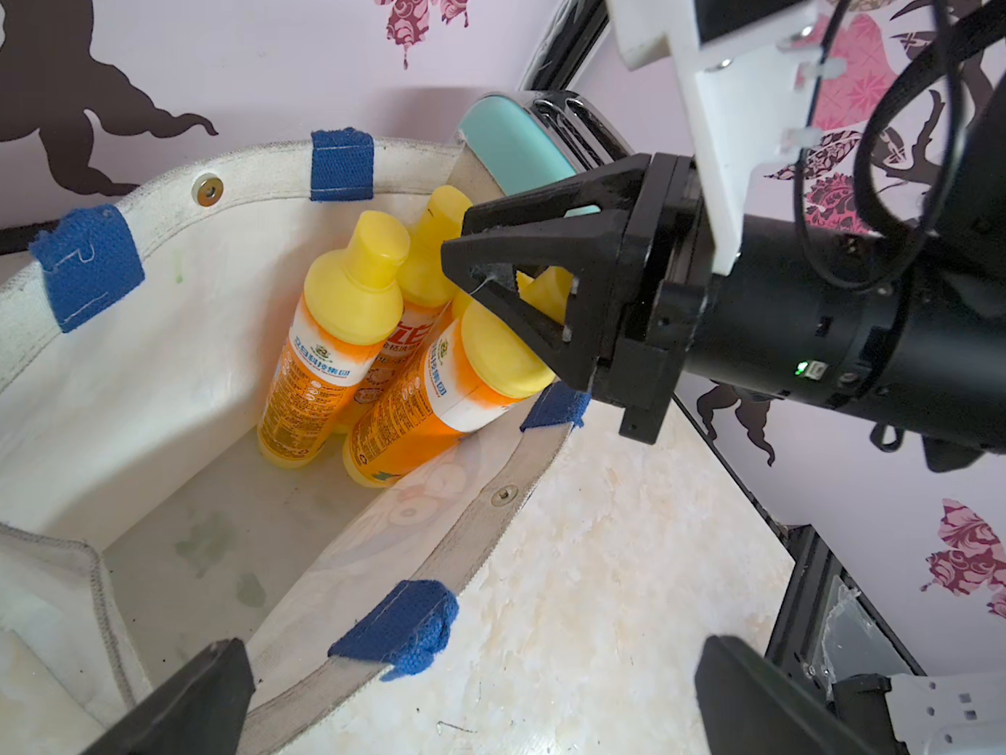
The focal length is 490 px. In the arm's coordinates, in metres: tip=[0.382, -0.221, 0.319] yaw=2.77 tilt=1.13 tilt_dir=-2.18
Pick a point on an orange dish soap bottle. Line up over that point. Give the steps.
Orange dish soap bottle: at (476, 370)
Spot straight below the gripper: (352, 702)
Offset right in the image ~ 0.038 m
Offset up in the image ~ 0.128 m
Image right, in the arm's axes = (cos(yaw), sin(yaw)) = (cos(2.77), sin(2.77)) = (-0.932, 0.363)
Image up, in the arm's axes = (-sin(yaw), cos(yaw)) = (-0.363, -0.932)
Move = offset right * image right + offset up * image up = 0.038 * (-0.932, 0.363) + 0.128 * (-0.363, -0.932) = (-0.082, -0.106) m
Target = tip + move = (0.382, -0.221) + (-0.082, -0.106) = (0.300, -0.327) m
Distance to move = sqrt((-0.082)**2 + (-0.106)**2) = 0.134 m
Lined up before moving (within 0.02 m)? 0.134 >= 0.02, so no
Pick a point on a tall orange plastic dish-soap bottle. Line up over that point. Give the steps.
Tall orange plastic dish-soap bottle: at (350, 300)
Spot straight below the gripper: (352, 702)
Offset right in the image ~ -0.020 m
Offset up in the image ~ 0.172 m
Image right, in the arm's axes = (cos(yaw), sin(yaw)) = (cos(2.77), sin(2.77)) = (-0.932, 0.363)
Image up, in the arm's axes = (-sin(yaw), cos(yaw)) = (-0.363, -0.932)
Move = offset right * image right + offset up * image up = -0.020 * (-0.932, 0.363) + 0.172 * (-0.363, -0.932) = (-0.044, -0.168) m
Target = tip + move = (0.382, -0.221) + (-0.044, -0.168) = (0.338, -0.389) m
Distance to move = sqrt((-0.044)**2 + (-0.168)**2) = 0.174 m
Lined up before moving (within 0.02 m)? 0.174 >= 0.02, so no
